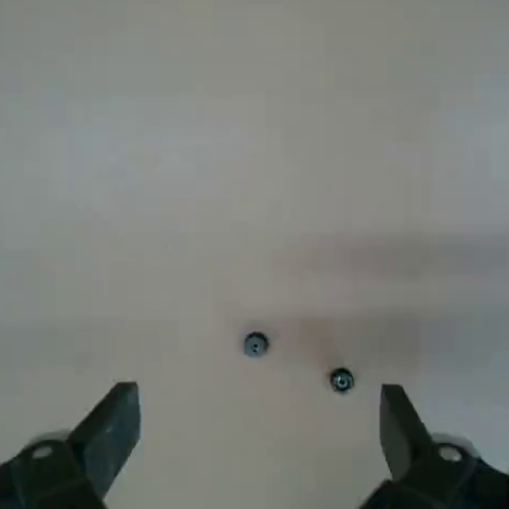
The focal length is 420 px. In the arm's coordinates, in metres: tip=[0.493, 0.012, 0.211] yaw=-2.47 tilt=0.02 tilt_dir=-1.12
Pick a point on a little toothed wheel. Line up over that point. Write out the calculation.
Little toothed wheel: at (255, 341)
Where the gripper would land: (278, 285)
Offset right in the picture ≈ -0.021 m
Offset up in the picture ≈ -0.050 m
Picture right, in the arm's axes = (cos(yaw), sin(yaw)) = (cos(-2.47), sin(-2.47)) = (-0.783, -0.622)
Picture up, in the arm's axes = (-sin(yaw), cos(yaw)) = (0.622, -0.783)
Move = offset right × picture right + offset up × picture up = -0.021 × (-0.783, -0.622) + (-0.050) × (0.622, -0.783) = (-0.015, 0.052) m
Target = tip + move = (0.493, 0.012) + (-0.015, 0.052) = (0.478, 0.064) m
Length of the move = √((-0.015)² + 0.052²) = 0.054 m
Already lined up (within 0.02 m)? 0.054 ≥ 0.02, so no
